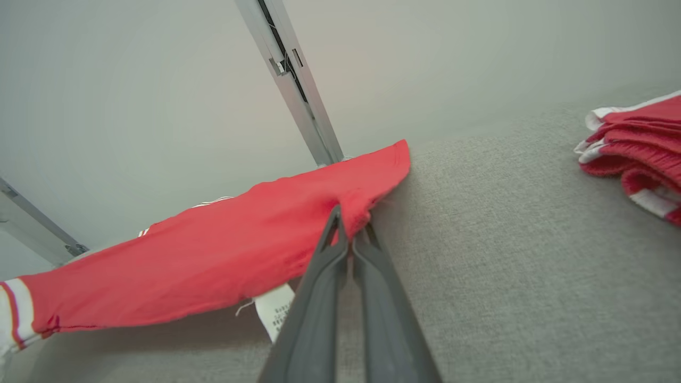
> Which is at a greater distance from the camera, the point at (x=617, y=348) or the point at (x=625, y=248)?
The point at (x=625, y=248).
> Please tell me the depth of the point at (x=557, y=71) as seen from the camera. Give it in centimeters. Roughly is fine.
51 centimeters.
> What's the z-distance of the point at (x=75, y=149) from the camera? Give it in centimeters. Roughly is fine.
69 centimeters.
